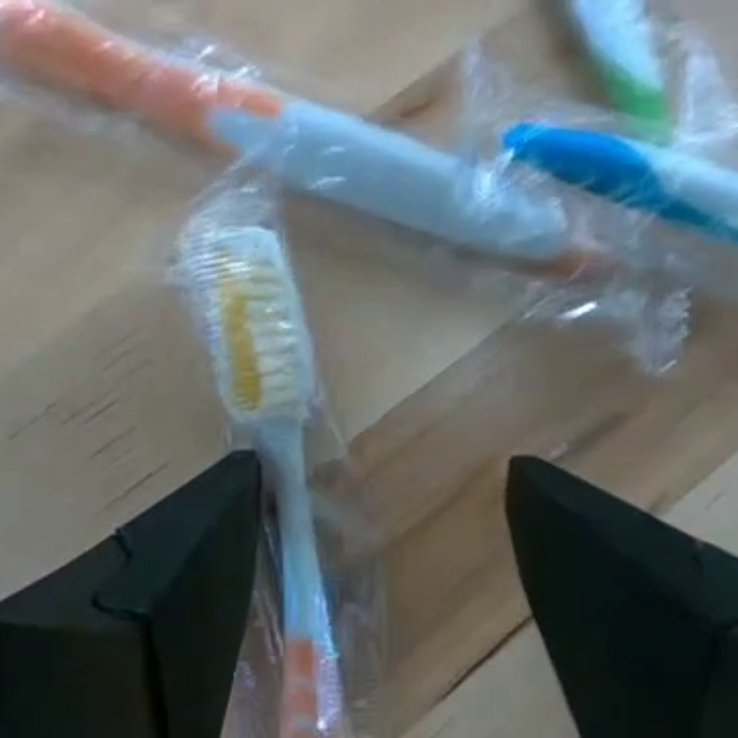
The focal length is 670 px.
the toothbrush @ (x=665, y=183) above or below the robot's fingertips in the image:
above
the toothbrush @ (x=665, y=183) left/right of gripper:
right
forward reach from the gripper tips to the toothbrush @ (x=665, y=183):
2 cm
